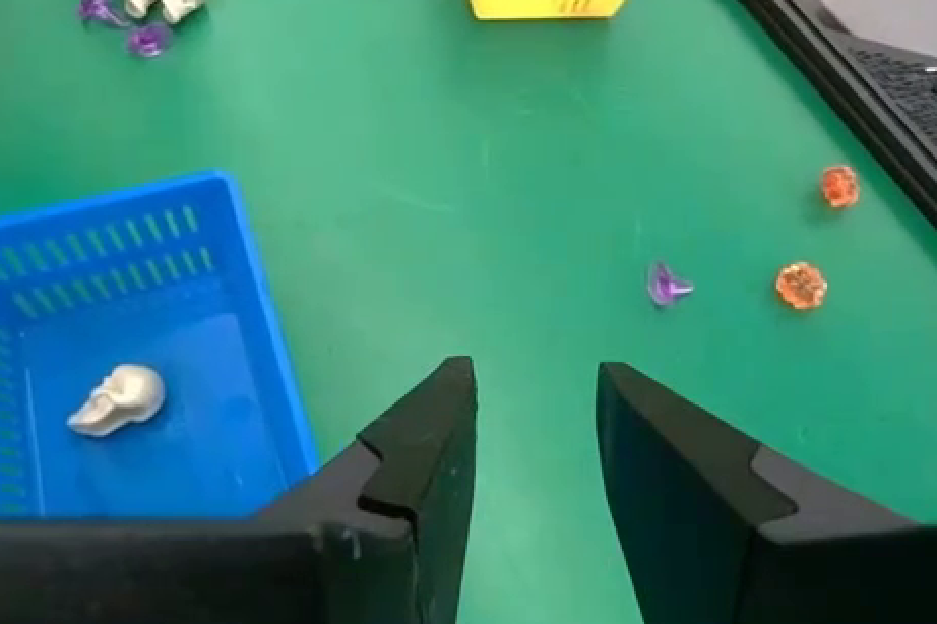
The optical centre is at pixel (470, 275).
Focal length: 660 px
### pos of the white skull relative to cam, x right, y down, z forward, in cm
(-13.4, 4.6, 24.5)

